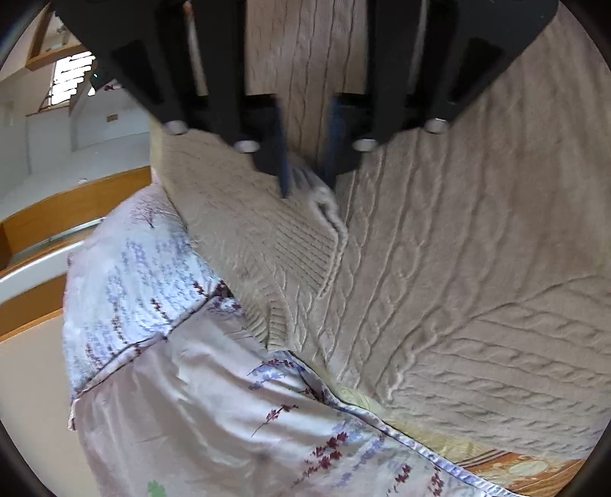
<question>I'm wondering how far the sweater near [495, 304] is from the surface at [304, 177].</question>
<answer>11.7 cm</answer>
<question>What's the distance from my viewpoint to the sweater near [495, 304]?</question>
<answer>7.3 cm</answer>
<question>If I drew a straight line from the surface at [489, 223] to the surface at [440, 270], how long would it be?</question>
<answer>3.1 cm</answer>
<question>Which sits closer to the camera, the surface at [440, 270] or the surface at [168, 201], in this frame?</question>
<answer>the surface at [440, 270]</answer>
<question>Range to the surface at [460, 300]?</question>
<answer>8.5 cm</answer>
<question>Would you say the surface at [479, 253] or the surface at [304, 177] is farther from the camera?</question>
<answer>the surface at [304, 177]</answer>
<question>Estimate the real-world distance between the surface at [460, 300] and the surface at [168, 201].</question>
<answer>48.7 cm</answer>
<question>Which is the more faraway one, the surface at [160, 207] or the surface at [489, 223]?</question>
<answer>the surface at [160, 207]</answer>
